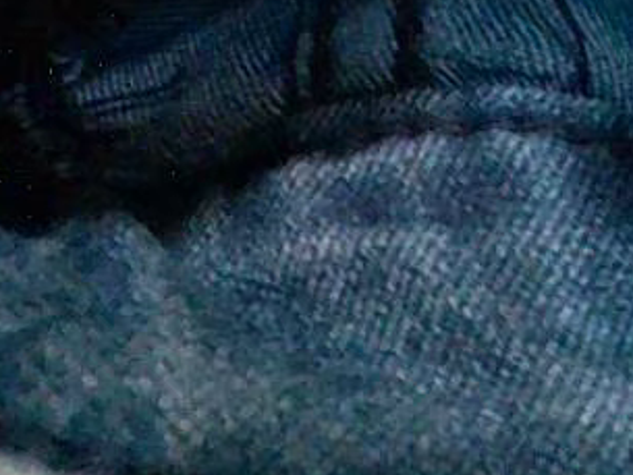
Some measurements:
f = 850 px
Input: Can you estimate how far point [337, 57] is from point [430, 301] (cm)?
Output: 2.0 cm or so.
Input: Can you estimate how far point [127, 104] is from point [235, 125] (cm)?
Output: 1.0 cm or so.
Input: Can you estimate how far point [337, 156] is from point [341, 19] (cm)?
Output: 1.1 cm or so.
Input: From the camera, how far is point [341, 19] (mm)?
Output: Approximately 64 mm.
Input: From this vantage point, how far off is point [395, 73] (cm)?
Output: 6.1 cm, roughly.
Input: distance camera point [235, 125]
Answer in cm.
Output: The camera is 6.6 cm from point [235, 125].
